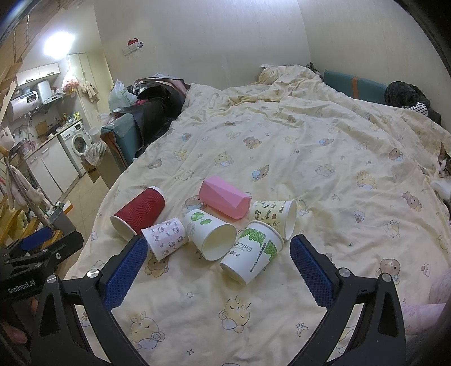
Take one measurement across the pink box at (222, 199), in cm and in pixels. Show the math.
Actual size: about 5.4 cm
Opposite edges: (217, 209), (232, 186)
Size in the image = sqrt((232 - 217)^2 + (209 - 186)^2) = 27 px
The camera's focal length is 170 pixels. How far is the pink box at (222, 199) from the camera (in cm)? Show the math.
Depth = focal length * actual size / size in the image = 170 * 5.4 / 27 = 34.0 cm
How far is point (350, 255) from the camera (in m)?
0.207
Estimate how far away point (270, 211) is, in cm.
27.0
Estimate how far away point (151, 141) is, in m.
0.748
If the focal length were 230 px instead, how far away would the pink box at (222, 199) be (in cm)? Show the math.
Depth = focal length * actual size / size in the image = 230 * 5.4 / 27 = 46.0 cm
